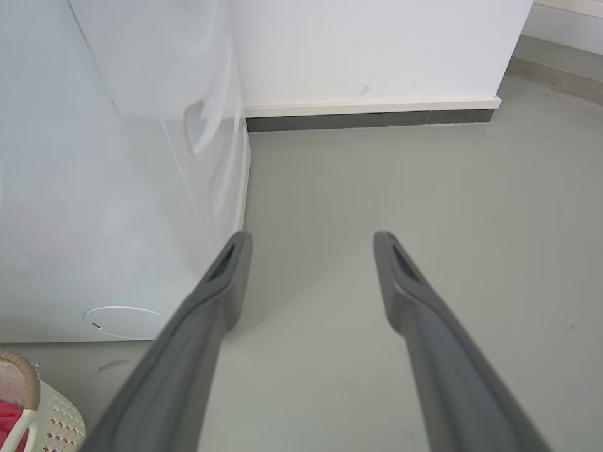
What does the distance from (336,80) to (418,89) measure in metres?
0.214

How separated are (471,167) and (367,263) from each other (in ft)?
1.312

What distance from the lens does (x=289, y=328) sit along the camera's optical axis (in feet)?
1.636

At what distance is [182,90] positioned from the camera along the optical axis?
0.313m

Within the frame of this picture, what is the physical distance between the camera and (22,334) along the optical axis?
1.391 feet

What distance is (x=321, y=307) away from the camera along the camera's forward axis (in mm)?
519

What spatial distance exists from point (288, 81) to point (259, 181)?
26.9cm

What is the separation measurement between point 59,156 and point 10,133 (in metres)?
0.029

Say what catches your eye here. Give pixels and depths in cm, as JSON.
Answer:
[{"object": "white wall", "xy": [378, 49], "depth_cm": 72.2}]

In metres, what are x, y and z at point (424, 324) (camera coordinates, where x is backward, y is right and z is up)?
(-0.079, 0.032, -0.025)

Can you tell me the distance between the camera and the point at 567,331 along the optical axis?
1.568 feet

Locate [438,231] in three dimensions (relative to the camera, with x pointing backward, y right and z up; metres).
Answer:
(-0.620, 0.275, -0.010)

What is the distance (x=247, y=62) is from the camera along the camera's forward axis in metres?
0.744

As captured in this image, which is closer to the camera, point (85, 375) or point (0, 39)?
point (0, 39)

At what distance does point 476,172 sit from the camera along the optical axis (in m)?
0.736

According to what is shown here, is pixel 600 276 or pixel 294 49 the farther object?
pixel 294 49

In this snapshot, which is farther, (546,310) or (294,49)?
(294,49)

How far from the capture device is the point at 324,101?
0.817 meters
